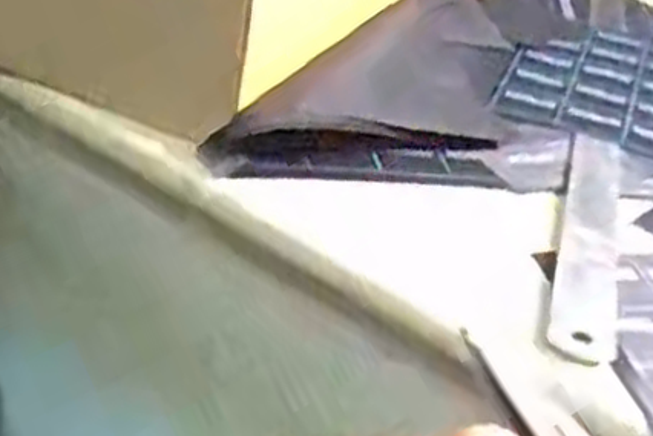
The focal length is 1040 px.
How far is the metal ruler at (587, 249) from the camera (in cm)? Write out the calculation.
Edge pixels: (586, 135), (578, 363)
Physical span ≈ 11.8 cm
Span in the image = sqrt((586 - 578)^2 + (363 - 135)^2) = 228 px
Distance from the camera = focal length * physical span / span in the image = 1040 * 11.8 / 228 = 53.8 cm
